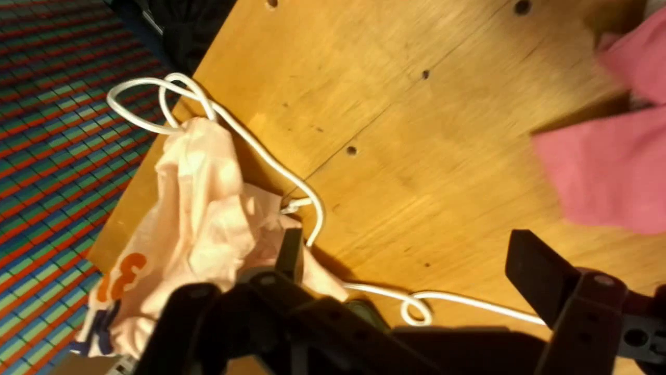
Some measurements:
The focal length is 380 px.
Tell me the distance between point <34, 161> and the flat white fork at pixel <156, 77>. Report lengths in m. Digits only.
can't see any flat white fork
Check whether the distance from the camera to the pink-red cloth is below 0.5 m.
yes
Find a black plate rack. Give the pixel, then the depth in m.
black plate rack not visible
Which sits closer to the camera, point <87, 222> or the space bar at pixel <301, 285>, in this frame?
not visible
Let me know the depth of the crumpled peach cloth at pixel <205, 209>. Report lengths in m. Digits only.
0.357
